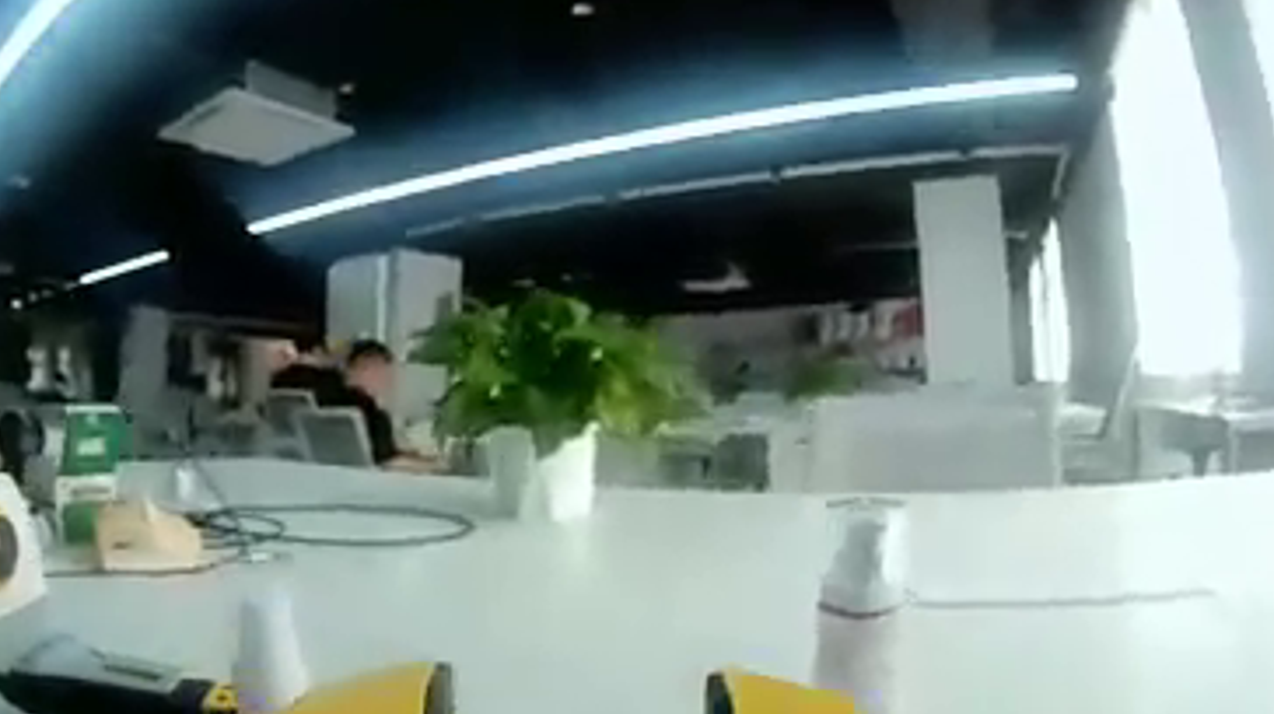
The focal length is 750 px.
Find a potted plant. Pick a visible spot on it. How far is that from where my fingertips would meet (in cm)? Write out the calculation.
Where the fingertips would meet: pixel (669, 625), depth ~ 12.8 cm
Potted plant: pixel (544, 379), depth ~ 94.3 cm
Forward = object depth - fingertip depth = 94.3 - 12.8 = 81.5 cm
Right of the fingertips ~ -9.2 cm
Down from the fingertips ~ 1.8 cm
Total distance = sqrt(forward**2 + right**2 + down**2) = sqrt(81.5**2 + (-9.2)**2 + 1.8**2) = 82.0 cm
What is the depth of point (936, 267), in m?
5.167
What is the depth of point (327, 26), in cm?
325.3
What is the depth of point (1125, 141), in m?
3.375
